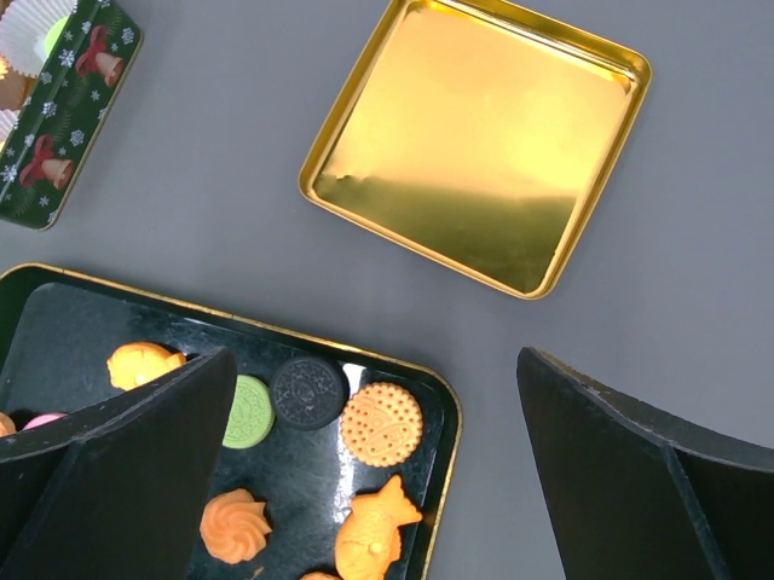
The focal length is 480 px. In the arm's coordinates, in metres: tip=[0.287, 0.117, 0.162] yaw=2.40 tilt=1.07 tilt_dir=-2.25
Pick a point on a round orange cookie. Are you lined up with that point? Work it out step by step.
Round orange cookie: pixel (382, 416)
Spot straight below the gripper: (402, 371)
Error right in the image: about -0.012 m
Error up in the image: about -0.026 m
Image right, in the arm's axes = (cos(yaw), sin(yaw)) = (cos(2.40), sin(2.40)) = (-0.737, 0.675)
Image up, in the arm's axes = (-sin(yaw), cos(yaw)) = (-0.675, -0.737)
Move = error right * image right + error up * image up = -0.012 * (-0.737, 0.675) + (-0.026) * (-0.675, -0.737) = (0.026, 0.011) m
New position = tip + move = (0.287, 0.117) + (0.026, 0.011) = (0.313, 0.128) m
Length of the move = sqrt(0.026^2 + 0.011^2) = 0.028 m
Lined up (within 0.02 m)? 0.028 >= 0.02, so no
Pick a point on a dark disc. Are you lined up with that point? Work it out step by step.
Dark disc: pixel (310, 389)
Spot straight below the gripper: (402, 371)
Error right in the image: about -0.054 m
Error up in the image: about -0.010 m
Image right, in the arm's axes = (cos(yaw), sin(yaw)) = (cos(2.40), sin(2.40)) = (-0.737, 0.675)
Image up, in the arm's axes = (-sin(yaw), cos(yaw)) = (-0.675, -0.737)
Move = error right * image right + error up * image up = -0.054 * (-0.737, 0.675) + (-0.010) * (-0.675, -0.737) = (0.047, -0.029) m
New position = tip + move = (0.287, 0.117) + (0.047, -0.029) = (0.334, 0.088) m
Length of the move = sqrt(0.047^2 + (-0.029)^2) = 0.055 m
Lined up (within 0.02 m)? 0.055 >= 0.02, so no
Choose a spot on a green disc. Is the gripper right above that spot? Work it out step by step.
Green disc: pixel (250, 417)
Spot straight below the gripper: (402, 371)
Error right in the image: about -0.092 m
Error up in the image: about -0.027 m
Image right, in the arm's axes = (cos(yaw), sin(yaw)) = (cos(2.40), sin(2.40)) = (-0.737, 0.675)
Image up, in the arm's axes = (-sin(yaw), cos(yaw)) = (-0.675, -0.737)
Move = error right * image right + error up * image up = -0.092 * (-0.737, 0.675) + (-0.027) * (-0.675, -0.737) = (0.086, -0.042) m
New position = tip + move = (0.287, 0.117) + (0.086, -0.042) = (0.373, 0.075) m
Length of the move = sqrt(0.086^2 + (-0.042)^2) = 0.096 m
Lined up (within 0.02 m)? 0.096 >= 0.02, so no
